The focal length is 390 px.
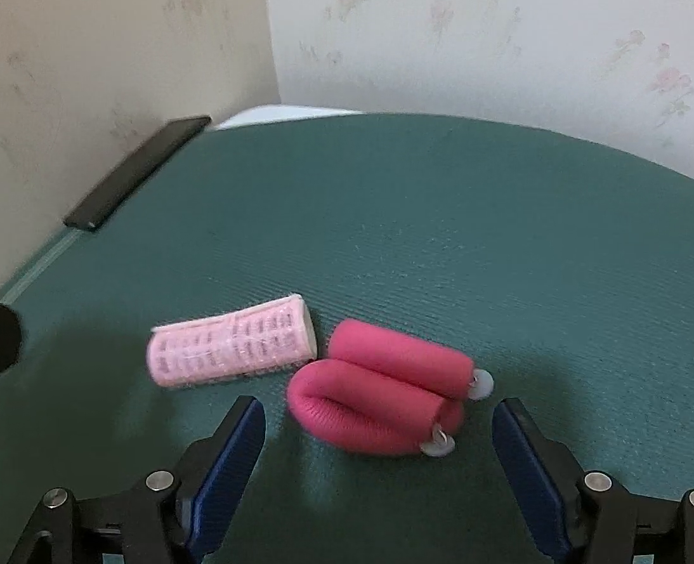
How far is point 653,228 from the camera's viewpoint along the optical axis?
5.70 inches

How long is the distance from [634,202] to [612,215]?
18mm

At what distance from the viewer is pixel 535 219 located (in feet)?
0.541

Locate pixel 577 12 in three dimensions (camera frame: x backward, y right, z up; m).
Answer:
(-0.284, 0.232, 0.287)

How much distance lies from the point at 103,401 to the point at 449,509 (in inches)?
6.13

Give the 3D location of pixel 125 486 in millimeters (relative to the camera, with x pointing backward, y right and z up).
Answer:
(-123, -90, -79)

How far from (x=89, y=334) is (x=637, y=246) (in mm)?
284

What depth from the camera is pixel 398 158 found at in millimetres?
208

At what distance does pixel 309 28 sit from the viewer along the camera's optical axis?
44.9 centimetres

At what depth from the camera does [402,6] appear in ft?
1.235

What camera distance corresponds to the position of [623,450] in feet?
0.336

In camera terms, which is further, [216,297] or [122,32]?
[122,32]

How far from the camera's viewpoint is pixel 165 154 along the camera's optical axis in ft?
1.043

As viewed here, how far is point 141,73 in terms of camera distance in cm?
33.6

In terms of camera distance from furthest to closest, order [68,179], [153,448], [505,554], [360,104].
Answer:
[360,104]
[68,179]
[153,448]
[505,554]

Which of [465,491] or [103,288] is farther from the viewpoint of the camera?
[103,288]

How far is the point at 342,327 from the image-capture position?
0.132 metres

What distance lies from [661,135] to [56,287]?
1.939 feet

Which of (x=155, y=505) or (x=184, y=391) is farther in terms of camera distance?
(x=184, y=391)

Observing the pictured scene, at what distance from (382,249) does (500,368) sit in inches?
2.99

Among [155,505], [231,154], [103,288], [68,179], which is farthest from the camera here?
[68,179]

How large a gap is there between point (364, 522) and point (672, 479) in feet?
0.365

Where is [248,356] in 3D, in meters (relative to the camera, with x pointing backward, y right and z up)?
(-0.145, -0.038, -0.028)
